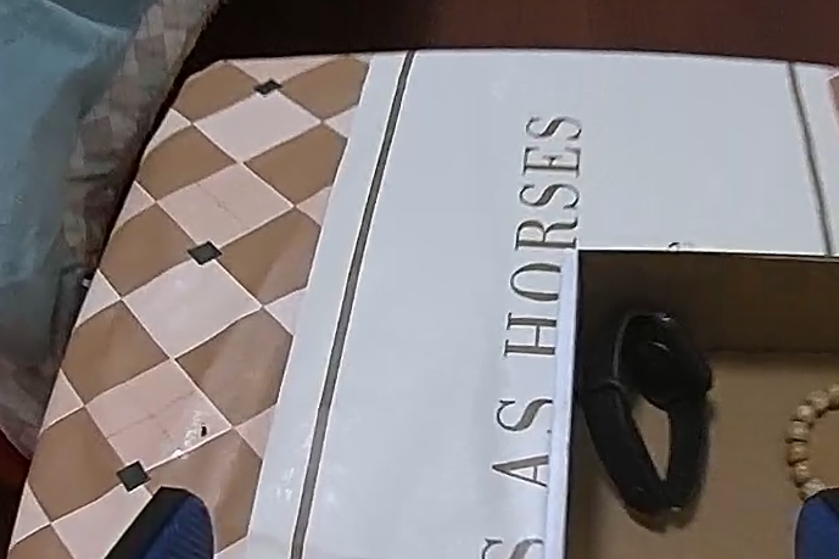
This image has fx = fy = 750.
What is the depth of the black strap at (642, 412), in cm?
28.2
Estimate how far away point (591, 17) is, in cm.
112.5
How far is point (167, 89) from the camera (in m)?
0.512
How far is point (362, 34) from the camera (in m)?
1.134
